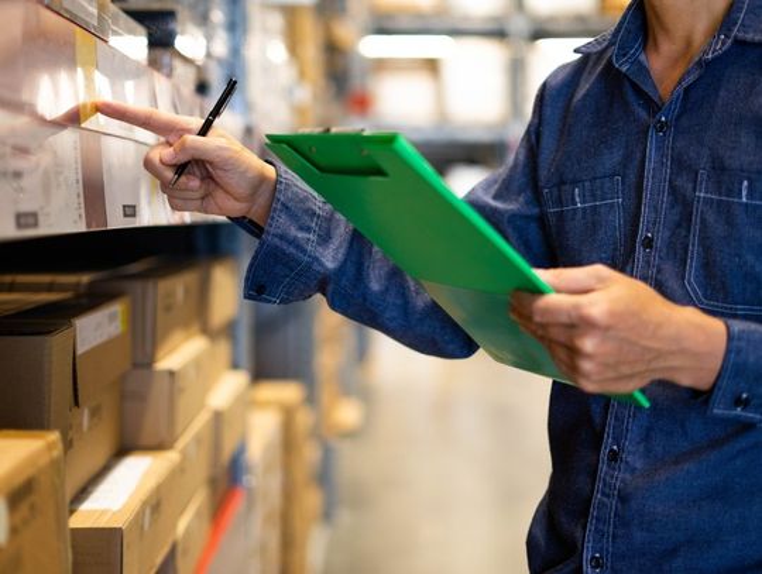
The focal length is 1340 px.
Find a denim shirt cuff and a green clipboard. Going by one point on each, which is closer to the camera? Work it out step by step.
Denim shirt cuff: at (287, 244), depth ≈ 113.2 cm
Green clipboard: at (425, 234), depth ≈ 93.4 cm
Comparison: 93.4 < 113.2
Closer to the camera: green clipboard
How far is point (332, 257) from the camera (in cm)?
115.8
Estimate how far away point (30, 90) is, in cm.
86.0
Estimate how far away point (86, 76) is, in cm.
96.4
